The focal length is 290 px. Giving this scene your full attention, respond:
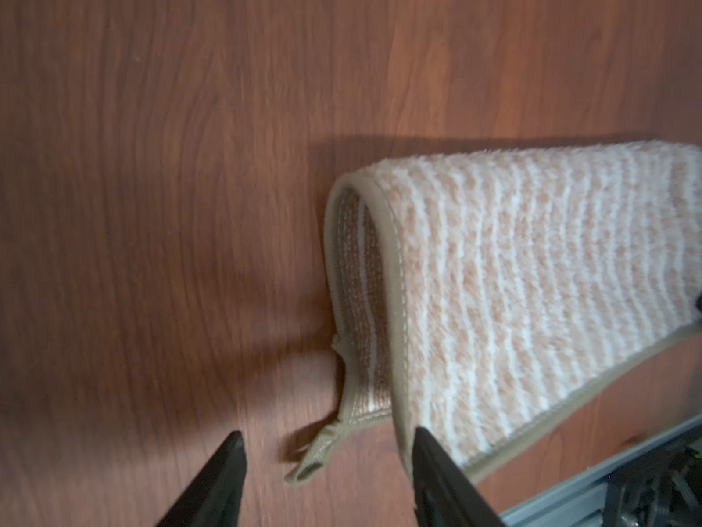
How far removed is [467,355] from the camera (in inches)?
4.57

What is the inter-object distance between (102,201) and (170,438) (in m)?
0.083

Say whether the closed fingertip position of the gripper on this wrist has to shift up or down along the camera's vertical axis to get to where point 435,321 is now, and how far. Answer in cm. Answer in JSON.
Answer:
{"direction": "up", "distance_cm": 3.2}

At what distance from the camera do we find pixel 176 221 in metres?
0.099

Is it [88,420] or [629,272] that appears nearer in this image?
[88,420]

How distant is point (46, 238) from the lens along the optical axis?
84 millimetres

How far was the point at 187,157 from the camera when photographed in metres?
0.098

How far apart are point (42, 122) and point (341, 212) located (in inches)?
3.74

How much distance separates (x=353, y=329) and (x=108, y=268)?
0.092 m

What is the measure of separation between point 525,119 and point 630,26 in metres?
0.101

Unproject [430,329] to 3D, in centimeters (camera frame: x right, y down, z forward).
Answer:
(2.8, 2.2, 10.6)

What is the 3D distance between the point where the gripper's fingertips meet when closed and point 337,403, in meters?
0.043

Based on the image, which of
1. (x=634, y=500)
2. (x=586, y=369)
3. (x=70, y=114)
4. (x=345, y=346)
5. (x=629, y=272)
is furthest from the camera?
(x=634, y=500)

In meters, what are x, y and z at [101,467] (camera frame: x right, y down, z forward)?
(-0.089, 0.068, 0.098)

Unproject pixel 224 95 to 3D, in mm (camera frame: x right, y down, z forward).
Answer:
(-44, -54, 100)

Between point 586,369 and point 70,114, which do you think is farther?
point 586,369

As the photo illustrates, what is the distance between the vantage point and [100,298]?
9.2cm

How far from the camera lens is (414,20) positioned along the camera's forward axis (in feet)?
0.422

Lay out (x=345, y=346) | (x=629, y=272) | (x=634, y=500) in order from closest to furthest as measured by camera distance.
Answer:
1. (x=345, y=346)
2. (x=629, y=272)
3. (x=634, y=500)

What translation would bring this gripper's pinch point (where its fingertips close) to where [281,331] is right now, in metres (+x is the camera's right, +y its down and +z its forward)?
(-0.023, -0.026, 0.026)

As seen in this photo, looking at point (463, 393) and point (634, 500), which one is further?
point (634, 500)

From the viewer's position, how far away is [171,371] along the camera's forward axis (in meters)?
0.104

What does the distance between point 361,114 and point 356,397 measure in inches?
4.55

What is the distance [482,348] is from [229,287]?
10.1cm

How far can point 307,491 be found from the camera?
13.6 centimetres

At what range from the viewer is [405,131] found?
0.438 ft

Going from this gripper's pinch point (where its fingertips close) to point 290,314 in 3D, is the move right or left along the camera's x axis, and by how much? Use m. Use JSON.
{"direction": "left", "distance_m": 0.019}
